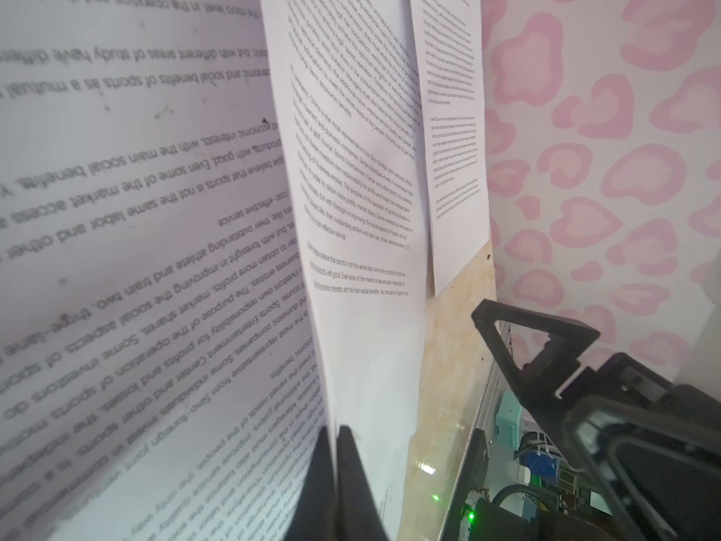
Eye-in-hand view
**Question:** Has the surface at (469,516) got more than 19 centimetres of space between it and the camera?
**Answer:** Yes

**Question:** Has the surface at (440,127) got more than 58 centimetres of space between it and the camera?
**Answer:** No

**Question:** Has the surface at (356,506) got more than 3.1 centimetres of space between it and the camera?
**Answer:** Yes

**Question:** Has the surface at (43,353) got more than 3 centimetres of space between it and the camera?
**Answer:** Yes

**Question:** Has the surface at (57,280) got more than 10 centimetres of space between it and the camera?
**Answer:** No

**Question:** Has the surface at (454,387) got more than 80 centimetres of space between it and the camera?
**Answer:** No

